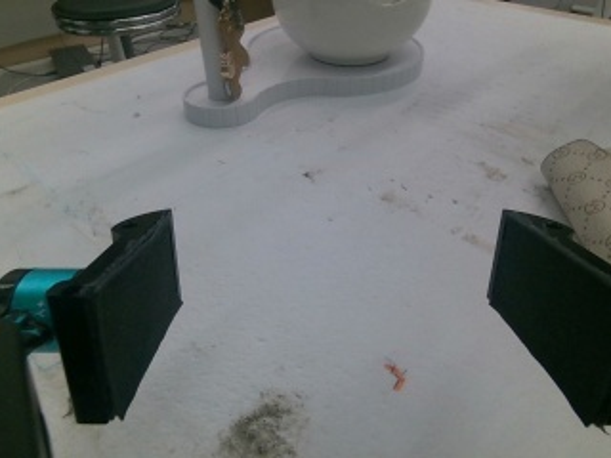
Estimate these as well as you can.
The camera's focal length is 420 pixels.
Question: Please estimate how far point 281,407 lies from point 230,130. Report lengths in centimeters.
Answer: That's roughly 20.9 centimeters.

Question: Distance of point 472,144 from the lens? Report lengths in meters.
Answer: Close to 0.290 meters.

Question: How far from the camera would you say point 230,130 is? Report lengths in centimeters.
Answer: That's 30.1 centimeters.

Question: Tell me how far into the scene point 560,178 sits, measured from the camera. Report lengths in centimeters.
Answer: Somewhere near 22.9 centimeters.

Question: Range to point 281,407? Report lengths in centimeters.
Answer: The depth is 15.0 centimeters.

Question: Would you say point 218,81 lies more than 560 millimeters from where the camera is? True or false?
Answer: False

